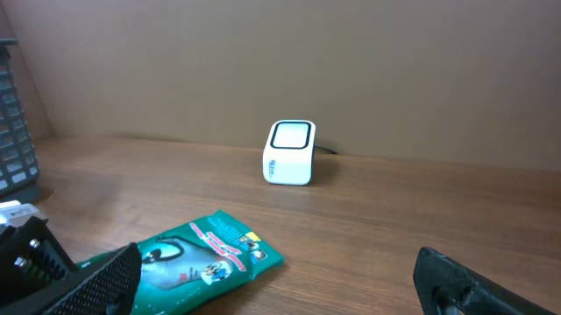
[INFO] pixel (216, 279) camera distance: 303 mm
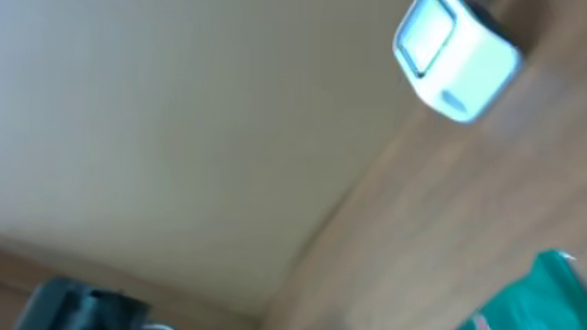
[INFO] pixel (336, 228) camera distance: 802 mm
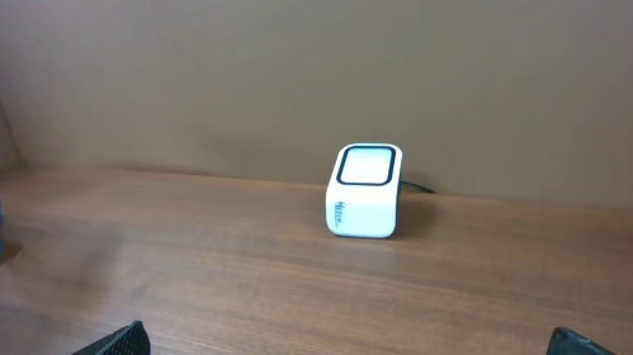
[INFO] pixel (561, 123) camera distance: 524 mm
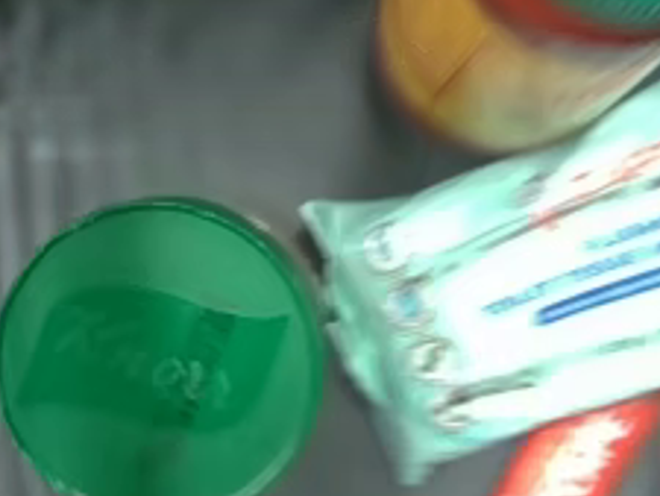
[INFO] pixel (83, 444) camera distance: 186 mm
